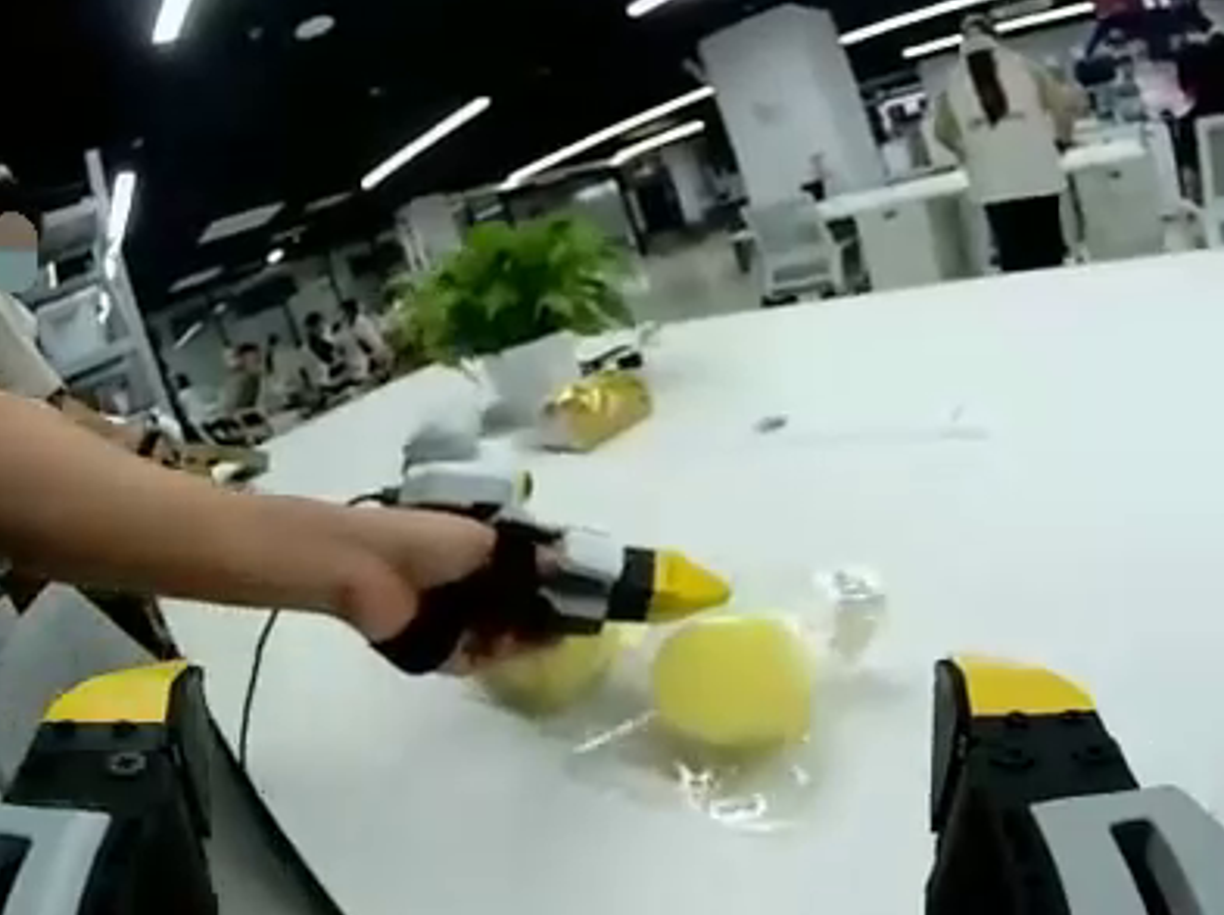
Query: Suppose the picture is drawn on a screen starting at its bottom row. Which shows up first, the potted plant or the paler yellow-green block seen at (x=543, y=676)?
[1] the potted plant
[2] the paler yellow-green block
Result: [2]
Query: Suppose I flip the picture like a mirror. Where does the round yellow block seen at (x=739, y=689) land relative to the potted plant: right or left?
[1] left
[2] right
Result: [1]
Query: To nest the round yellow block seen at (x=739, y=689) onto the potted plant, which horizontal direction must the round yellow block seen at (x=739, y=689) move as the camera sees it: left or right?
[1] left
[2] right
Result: [1]
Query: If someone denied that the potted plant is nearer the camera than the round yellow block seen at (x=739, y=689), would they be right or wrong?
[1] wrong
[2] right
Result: [2]
